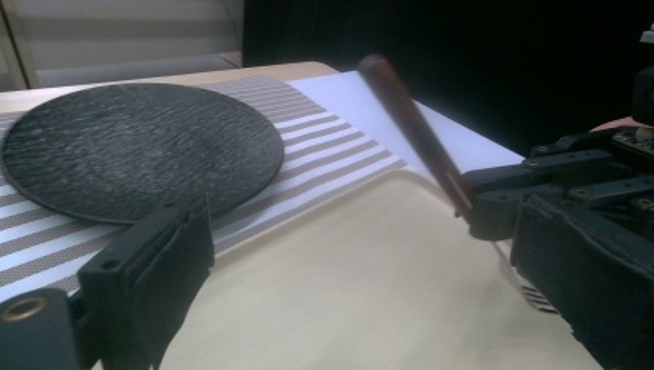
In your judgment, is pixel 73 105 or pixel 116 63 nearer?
pixel 73 105

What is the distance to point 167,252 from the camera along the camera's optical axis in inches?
2.77

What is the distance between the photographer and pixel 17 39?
1104mm

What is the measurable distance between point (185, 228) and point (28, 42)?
152.8cm

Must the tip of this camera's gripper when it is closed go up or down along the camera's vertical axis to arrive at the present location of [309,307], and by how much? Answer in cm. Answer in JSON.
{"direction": "down", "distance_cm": 7.1}

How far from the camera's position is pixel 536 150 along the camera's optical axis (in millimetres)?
197

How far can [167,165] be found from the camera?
284mm

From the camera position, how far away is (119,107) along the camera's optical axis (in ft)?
1.05

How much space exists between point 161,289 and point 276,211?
0.696ft

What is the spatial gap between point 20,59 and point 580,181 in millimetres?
1583

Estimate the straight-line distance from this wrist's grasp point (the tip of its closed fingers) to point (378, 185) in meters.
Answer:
0.22

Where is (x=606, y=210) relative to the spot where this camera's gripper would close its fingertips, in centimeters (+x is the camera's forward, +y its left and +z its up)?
(3.3, -11.4, -0.4)

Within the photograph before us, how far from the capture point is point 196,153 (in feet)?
1.00

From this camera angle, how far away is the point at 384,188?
0.33 m

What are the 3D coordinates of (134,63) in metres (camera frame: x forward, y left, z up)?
(1.422, 0.823, 0.520)

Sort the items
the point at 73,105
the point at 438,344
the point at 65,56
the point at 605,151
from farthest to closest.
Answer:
the point at 65,56
the point at 73,105
the point at 438,344
the point at 605,151

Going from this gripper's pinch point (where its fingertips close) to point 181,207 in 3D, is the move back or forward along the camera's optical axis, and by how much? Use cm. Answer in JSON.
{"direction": "back", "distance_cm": 3.3}

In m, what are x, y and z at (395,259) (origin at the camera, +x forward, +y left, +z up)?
(0.264, -0.054, -0.059)

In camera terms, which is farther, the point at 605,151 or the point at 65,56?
the point at 65,56

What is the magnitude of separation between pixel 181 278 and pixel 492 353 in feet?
0.72

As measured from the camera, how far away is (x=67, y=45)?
1.21 m

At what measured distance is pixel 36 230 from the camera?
0.22 meters

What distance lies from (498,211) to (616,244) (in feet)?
0.29

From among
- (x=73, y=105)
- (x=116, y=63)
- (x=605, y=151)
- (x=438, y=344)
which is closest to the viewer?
(x=605, y=151)

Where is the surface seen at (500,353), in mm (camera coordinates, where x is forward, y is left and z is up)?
(220, -115, -112)

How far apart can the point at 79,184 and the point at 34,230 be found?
3.9 centimetres
